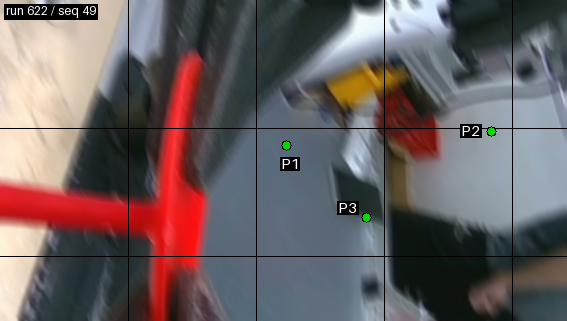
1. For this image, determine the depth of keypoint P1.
Approximately 84.9 cm
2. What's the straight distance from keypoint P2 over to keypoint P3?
Approximately 230.2 cm
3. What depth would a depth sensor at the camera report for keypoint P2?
Approximately 307.1 cm
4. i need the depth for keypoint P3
Approximately 96.5 cm
